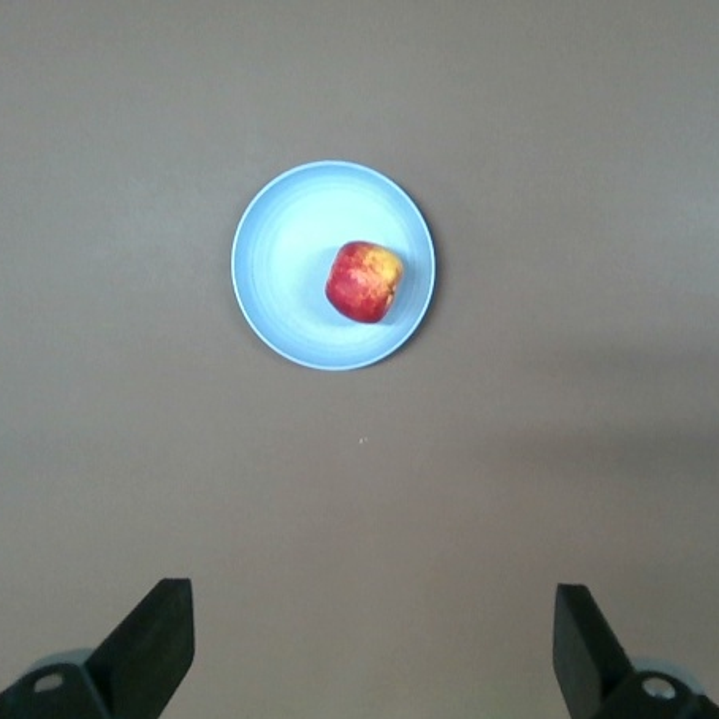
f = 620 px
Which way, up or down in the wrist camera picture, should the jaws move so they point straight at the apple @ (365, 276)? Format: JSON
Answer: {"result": "up"}
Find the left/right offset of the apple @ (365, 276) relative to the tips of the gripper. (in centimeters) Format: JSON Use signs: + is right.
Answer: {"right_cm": -3.4}
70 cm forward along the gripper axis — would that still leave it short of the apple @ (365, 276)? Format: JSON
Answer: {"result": false}
